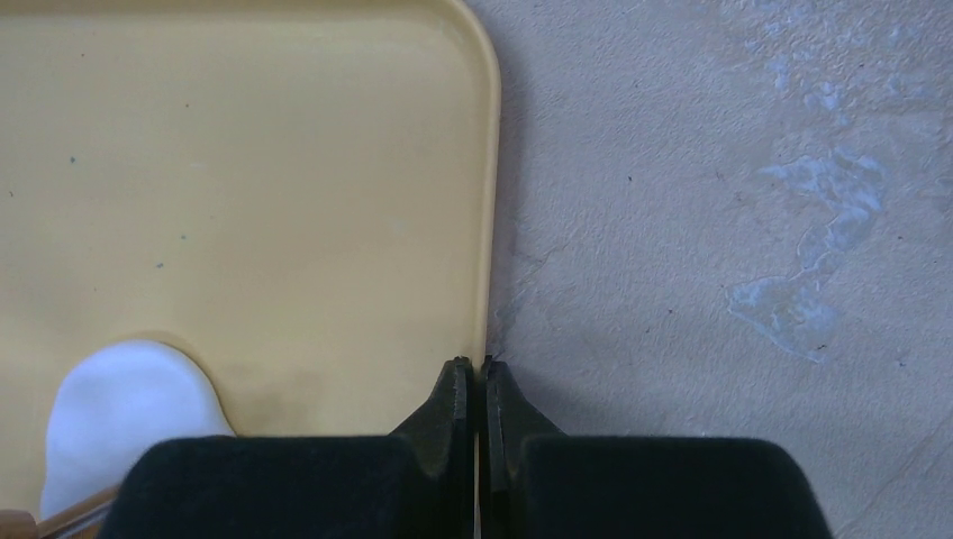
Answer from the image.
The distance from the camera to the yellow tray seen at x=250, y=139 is 161 millimeters.
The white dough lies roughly 128 millimeters from the fingertips.
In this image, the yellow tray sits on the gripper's left.
